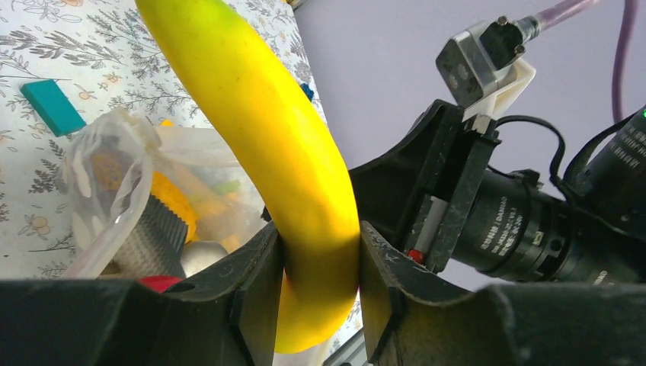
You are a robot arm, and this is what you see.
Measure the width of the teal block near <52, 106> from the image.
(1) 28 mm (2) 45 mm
(1)
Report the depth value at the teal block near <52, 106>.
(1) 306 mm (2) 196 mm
(1)
